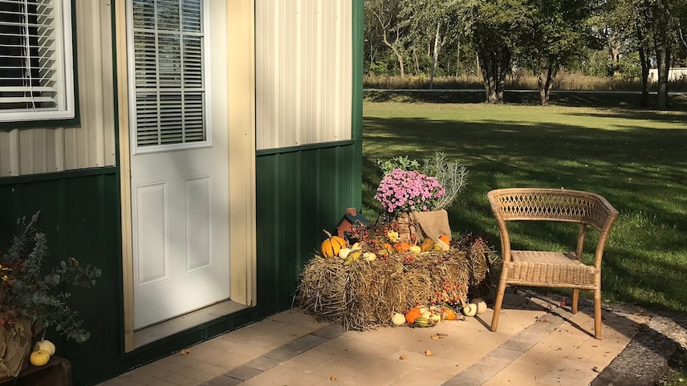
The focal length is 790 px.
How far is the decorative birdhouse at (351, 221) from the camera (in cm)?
591.8
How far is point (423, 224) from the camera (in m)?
5.668
